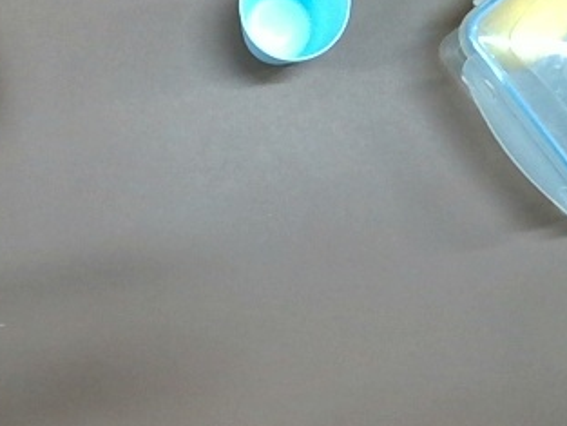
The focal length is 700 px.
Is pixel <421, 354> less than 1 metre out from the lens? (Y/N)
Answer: Y
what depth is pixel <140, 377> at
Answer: 0.574 metres
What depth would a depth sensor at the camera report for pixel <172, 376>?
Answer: 0.577 metres
